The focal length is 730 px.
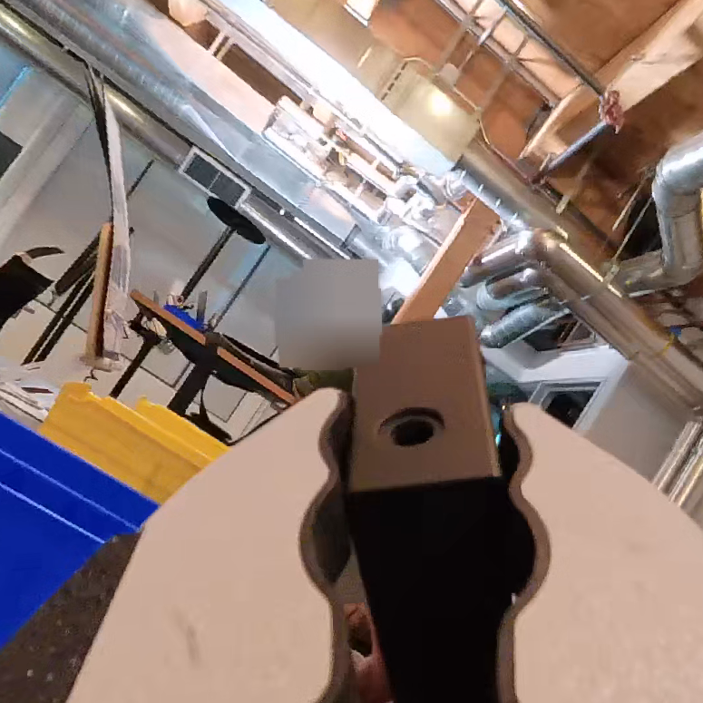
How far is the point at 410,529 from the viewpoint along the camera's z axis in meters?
0.112

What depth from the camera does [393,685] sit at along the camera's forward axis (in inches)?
4.95

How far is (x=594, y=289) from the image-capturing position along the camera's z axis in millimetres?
3866

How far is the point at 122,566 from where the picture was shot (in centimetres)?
8.8

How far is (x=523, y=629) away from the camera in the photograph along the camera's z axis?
0.074 metres

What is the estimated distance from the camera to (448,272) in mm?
4479

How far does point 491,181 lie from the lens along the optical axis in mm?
4066
